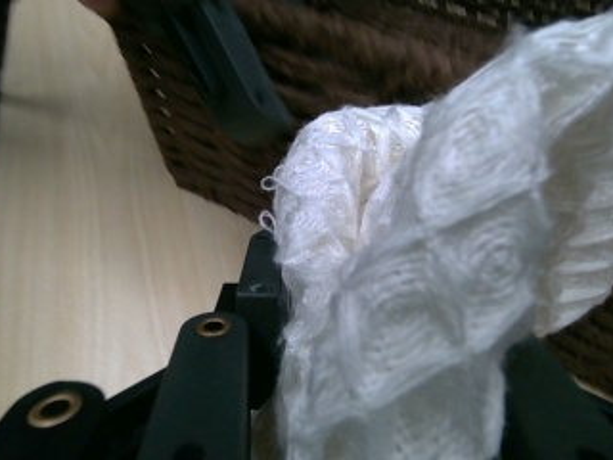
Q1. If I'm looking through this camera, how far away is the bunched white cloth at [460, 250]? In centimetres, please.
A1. About 5.7 cm.

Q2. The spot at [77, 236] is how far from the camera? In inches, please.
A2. About 8.4 in.

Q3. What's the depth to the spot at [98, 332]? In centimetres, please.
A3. About 18.5 cm.

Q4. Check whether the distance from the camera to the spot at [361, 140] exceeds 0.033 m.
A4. Yes.

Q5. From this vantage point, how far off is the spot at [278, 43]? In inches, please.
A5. About 4.9 in.

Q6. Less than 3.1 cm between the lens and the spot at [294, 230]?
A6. No.

